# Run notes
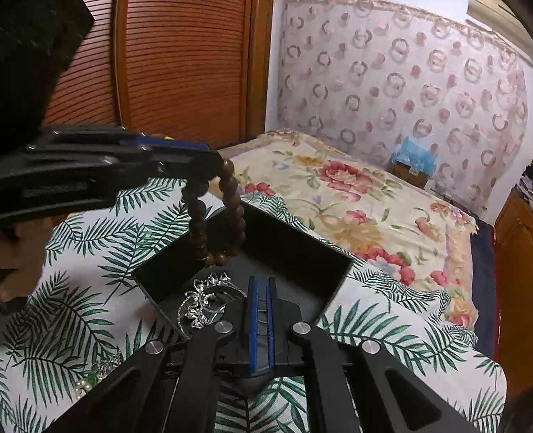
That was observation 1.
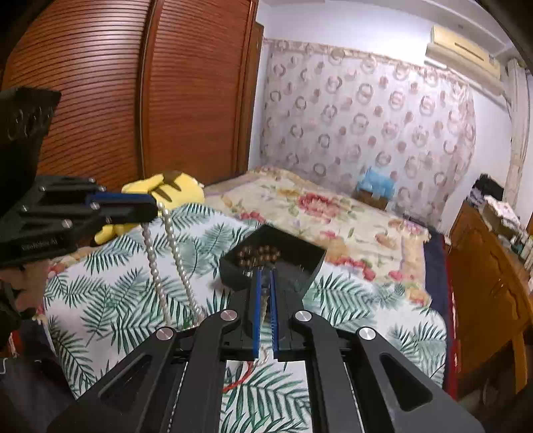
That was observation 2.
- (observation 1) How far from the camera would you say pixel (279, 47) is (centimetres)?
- Measured from the camera, pixel (279, 47) is 169.9 centimetres away.
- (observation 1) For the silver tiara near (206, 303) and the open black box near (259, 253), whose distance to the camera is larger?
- Between the open black box near (259, 253) and the silver tiara near (206, 303), the one that lies farther from the camera is the open black box.
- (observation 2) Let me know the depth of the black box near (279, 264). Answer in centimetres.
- Looking through the camera, the black box near (279, 264) is about 37.6 centimetres away.
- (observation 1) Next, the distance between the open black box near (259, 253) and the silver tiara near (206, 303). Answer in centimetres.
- The distance from the open black box near (259, 253) to the silver tiara near (206, 303) is 7.8 centimetres.
